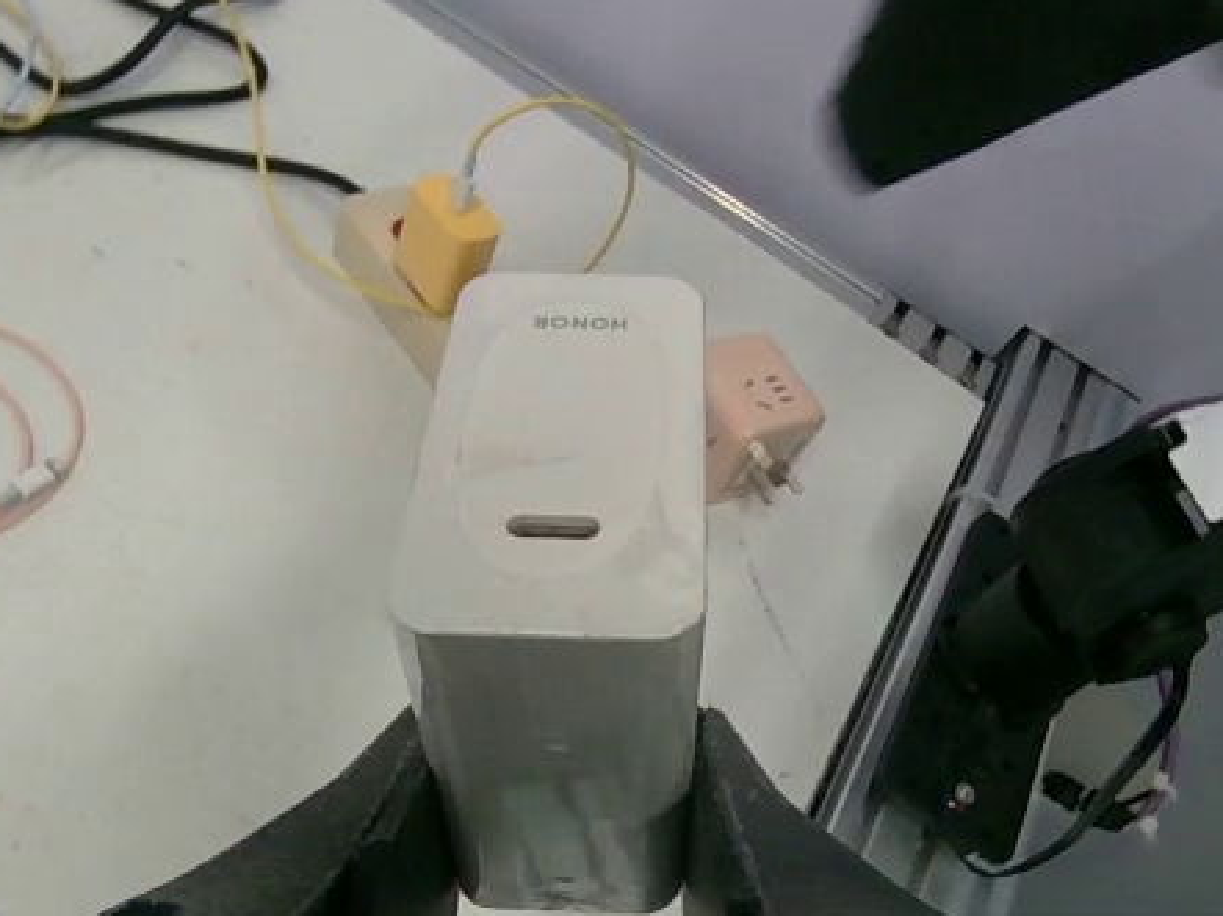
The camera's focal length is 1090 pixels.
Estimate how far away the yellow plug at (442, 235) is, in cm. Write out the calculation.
Actual span ≈ 4.9 cm
Endpoints: (407, 277), (476, 198)
Span in pixels = √((476 − 407)² + (277 − 198)²) = 105 px
Depth = focal length × actual span / span in pixels = 1090 × 4.9 / 105 = 50.9 cm
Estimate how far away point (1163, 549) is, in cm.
40.5
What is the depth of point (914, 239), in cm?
70.7
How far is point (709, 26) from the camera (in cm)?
67.1
